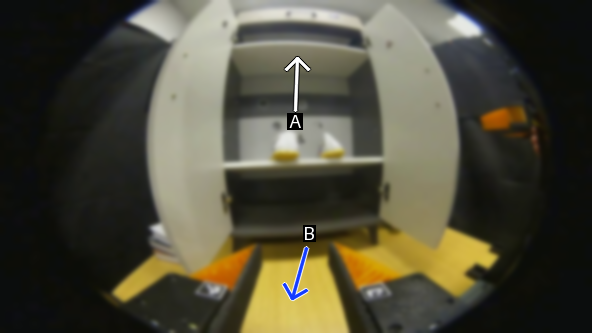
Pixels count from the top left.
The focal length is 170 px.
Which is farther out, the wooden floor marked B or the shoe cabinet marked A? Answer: The shoe cabinet is further away.
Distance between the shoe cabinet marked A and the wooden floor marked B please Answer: Around 33.4 inches.
